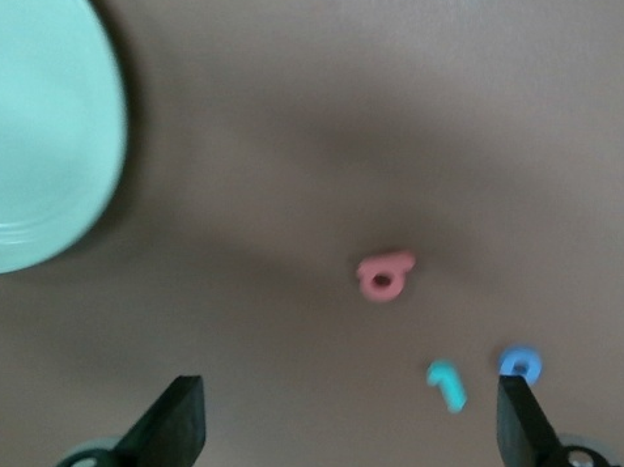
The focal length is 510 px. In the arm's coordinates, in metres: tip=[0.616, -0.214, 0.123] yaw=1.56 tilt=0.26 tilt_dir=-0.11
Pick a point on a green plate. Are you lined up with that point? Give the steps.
Green plate: at (43, 105)
Going straight down, the gripper lands at: (370, 225)
Offset right in the picture: about -0.173 m
Offset up in the picture: about 0.072 m
Picture right, in the arm's axes = (cos(yaw), sin(yaw)) = (cos(1.56), sin(1.56)) = (0.011, 1.000)
Picture up, in the arm's axes = (-sin(yaw), cos(yaw)) = (-1.000, 0.011)
Move = offset right * picture right + offset up * picture up = -0.173 * (0.011, 1.000) + 0.072 * (-1.000, 0.011) = (-0.074, -0.172) m
Goal = tip + move = (0.616, -0.214) + (-0.074, -0.172) = (0.542, -0.386) m
Length of the move = sqrt((-0.074)^2 + (-0.172)^2) = 0.187 m
Lined up (within 0.02 m)? 0.187 >= 0.02, so no
